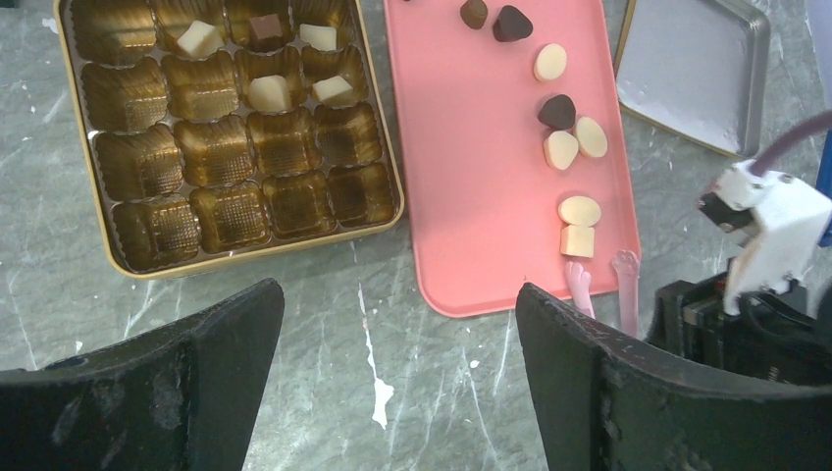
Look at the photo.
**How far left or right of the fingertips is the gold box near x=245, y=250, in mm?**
It comes to 100 mm to the left.

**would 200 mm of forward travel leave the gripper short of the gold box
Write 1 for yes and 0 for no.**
0

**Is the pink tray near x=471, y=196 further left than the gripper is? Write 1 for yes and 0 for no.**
0

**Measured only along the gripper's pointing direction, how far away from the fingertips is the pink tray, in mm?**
Looks like 179 mm.

